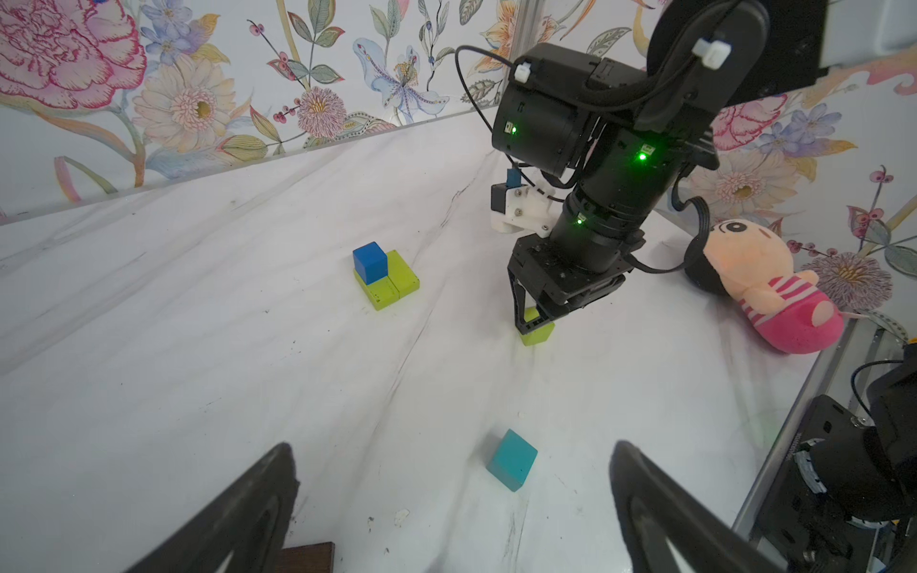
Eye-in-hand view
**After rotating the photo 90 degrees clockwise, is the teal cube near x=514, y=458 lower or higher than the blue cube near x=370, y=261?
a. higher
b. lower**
b. lower

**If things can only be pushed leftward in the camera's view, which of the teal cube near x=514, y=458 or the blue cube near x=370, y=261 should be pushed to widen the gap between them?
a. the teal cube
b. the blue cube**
b. the blue cube

